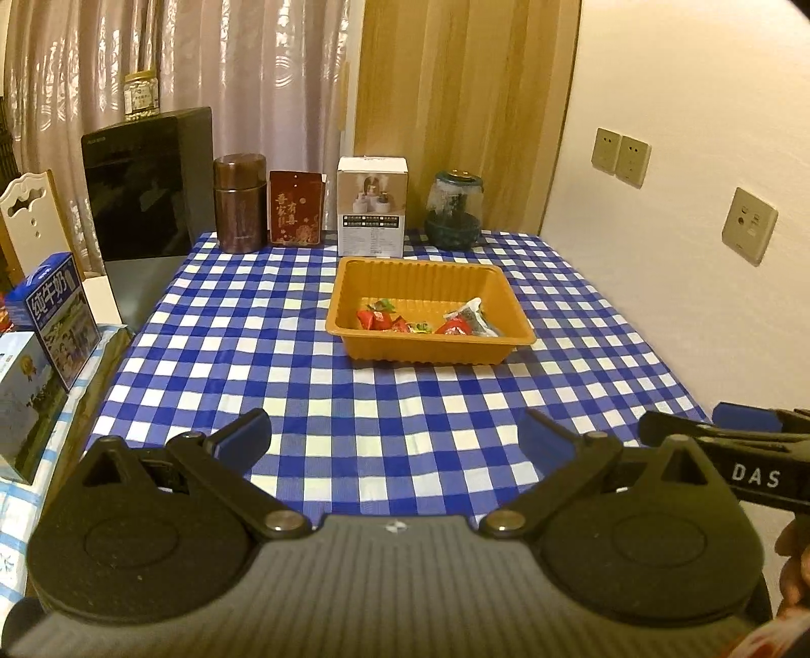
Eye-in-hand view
- the shallow orange plastic tray real-world length (centimeters): 27.2
- depth to the shallow orange plastic tray (centimeters): 63.5
- the brown cylindrical tin z distance from camera (centimeters): 64.8
